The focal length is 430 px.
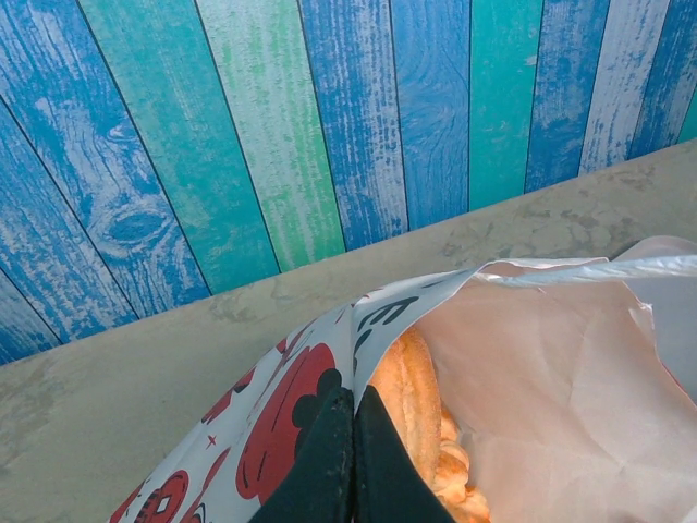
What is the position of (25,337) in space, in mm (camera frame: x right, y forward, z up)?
(-394, 509, -91)

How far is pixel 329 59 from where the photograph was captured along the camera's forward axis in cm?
45.1

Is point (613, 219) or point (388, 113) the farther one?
point (613, 219)

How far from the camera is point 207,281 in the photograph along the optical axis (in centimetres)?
54.9

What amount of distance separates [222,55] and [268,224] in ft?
0.65

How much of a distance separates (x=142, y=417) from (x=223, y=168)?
0.897ft

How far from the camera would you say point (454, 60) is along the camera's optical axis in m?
0.49

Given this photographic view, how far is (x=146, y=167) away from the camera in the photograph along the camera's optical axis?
17.76 inches

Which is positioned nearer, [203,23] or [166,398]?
[203,23]

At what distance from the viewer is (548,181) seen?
64.0 cm

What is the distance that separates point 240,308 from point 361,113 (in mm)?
272

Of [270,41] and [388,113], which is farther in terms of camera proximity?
[388,113]

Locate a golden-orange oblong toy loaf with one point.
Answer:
[404, 387]

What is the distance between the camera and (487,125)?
55.6 centimetres

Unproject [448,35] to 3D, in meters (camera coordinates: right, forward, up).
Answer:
(0.110, 0.475, 0.255)

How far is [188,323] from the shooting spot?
1.666 feet

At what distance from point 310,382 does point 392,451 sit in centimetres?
6.3

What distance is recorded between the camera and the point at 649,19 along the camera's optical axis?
54.2cm
